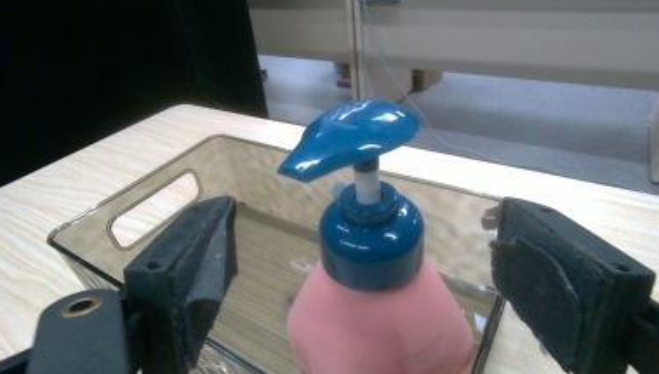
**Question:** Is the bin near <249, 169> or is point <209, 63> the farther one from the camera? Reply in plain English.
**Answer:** In this photo, of the bin near <249, 169> and point <209, 63>, the more distant one is point <209, 63>.

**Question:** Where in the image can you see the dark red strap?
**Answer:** I can't answer that: there isn't a dark red strap in the photo.

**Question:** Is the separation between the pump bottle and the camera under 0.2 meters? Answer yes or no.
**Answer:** yes

